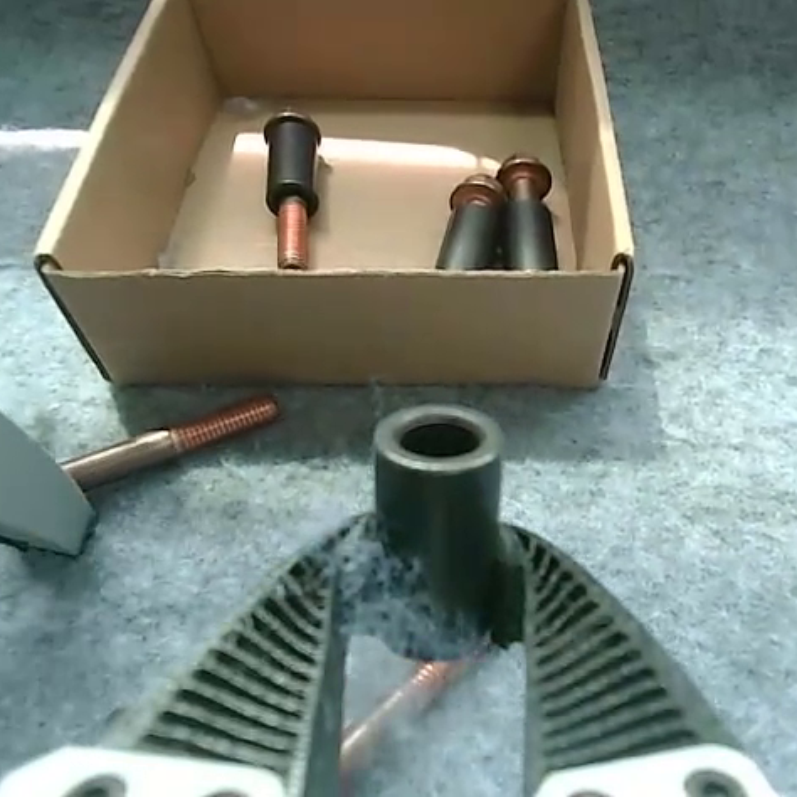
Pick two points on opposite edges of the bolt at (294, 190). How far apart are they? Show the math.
True span ≈ 1.6 cm
Edge pixels: (266, 190), (315, 190)
Span in the image = 315 - 266 = 49 px
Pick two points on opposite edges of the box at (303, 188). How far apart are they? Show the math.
True span ≈ 15.0 cm
Edge pixels: (63, 188), (622, 188)
Span in the image = 622 - 63 = 559 px
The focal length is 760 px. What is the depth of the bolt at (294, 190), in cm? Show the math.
Distance from the camera = focal length · true span / span in the image = 760 · 1.6 / 49 = 24.8 cm
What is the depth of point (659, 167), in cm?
29.7
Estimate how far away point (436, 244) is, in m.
0.267
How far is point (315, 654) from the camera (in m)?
0.091
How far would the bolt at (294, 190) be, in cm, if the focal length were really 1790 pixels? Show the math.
Distance from the camera = focal length · true span / span in the image = 1790 · 1.6 / 49 = 58.4 cm
